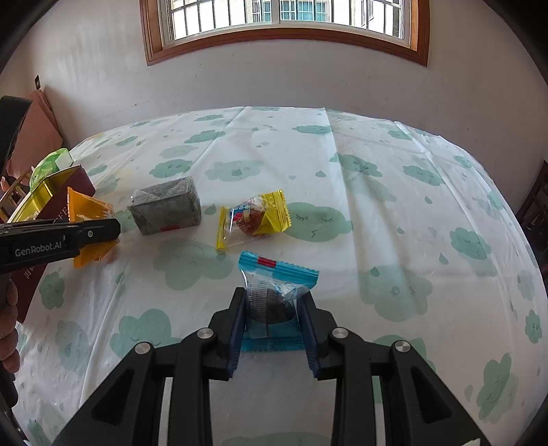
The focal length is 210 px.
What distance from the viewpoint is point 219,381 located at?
0.316 ft

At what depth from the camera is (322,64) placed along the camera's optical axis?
28.89 inches

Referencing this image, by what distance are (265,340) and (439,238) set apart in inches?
7.14

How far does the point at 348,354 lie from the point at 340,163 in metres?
0.222

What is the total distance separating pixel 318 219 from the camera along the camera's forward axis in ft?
0.571

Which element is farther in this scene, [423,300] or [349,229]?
[349,229]

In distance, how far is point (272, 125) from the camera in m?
0.321

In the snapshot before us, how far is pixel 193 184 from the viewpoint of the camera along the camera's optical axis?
0.530ft

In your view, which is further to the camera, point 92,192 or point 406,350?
point 92,192

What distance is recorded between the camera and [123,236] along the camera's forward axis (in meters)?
0.170

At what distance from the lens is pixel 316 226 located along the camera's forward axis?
169mm

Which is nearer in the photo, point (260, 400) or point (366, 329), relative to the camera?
point (260, 400)

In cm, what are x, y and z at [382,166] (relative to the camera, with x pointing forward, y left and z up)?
(23.4, -14.5, 9.2)

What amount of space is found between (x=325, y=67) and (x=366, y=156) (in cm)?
87.6

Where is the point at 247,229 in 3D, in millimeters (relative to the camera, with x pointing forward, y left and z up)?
(153, 16, 5)

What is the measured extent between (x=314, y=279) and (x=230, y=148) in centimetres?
22.9

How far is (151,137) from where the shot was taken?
0.343 meters

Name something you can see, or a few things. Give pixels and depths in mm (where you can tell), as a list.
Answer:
- dark wrapped block [166, 206]: 153 mm
- blue-edged clear packet [276, 295]
- yellow candy [253, 218]: 149 mm
